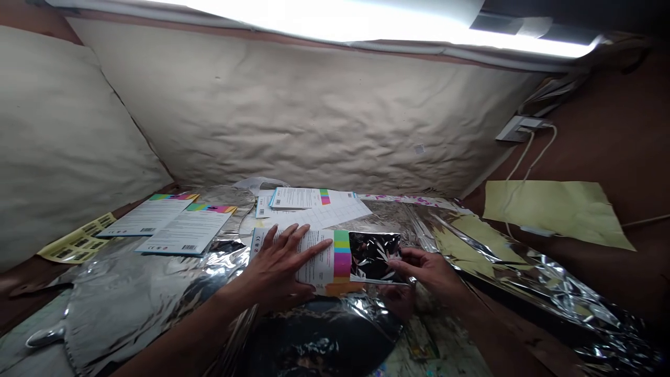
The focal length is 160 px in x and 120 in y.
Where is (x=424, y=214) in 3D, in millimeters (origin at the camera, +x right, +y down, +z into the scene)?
(362, 130, 610)

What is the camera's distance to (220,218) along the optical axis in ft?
1.576

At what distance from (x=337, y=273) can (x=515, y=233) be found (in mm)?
652

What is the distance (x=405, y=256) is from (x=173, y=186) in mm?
814

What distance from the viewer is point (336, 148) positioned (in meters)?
0.532

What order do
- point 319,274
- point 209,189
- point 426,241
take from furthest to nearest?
point 209,189 → point 426,241 → point 319,274

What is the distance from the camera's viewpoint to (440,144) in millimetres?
537

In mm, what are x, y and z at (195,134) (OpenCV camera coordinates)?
(-396, -213, 491)

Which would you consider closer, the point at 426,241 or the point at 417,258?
the point at 417,258

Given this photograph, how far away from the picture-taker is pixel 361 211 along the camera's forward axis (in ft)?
1.915

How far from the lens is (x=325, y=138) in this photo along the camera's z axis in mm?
511

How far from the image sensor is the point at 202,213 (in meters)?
0.487

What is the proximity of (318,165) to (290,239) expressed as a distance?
370mm

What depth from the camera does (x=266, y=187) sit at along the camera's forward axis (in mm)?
652

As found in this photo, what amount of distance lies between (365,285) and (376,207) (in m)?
0.333

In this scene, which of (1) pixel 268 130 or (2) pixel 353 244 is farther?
(1) pixel 268 130

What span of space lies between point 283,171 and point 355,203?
308 millimetres

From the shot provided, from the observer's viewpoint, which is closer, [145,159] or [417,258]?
[417,258]

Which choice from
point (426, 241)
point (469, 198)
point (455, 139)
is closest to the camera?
point (426, 241)

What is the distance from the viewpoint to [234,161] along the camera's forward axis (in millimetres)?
569

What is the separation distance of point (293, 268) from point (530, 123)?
76.8 cm

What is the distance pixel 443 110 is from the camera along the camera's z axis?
0.454 metres

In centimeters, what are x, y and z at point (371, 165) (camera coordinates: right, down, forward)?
(15.6, -10.5, 58.4)
